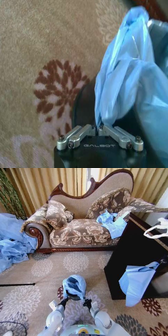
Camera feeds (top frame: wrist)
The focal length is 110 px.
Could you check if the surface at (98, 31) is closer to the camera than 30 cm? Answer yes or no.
no

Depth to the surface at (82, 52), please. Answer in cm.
48.1 cm

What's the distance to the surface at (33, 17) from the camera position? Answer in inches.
16.3 in

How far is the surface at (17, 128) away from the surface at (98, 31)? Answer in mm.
473 mm

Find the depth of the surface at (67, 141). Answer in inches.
5.1 in

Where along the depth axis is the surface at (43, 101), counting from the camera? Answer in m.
0.342 m

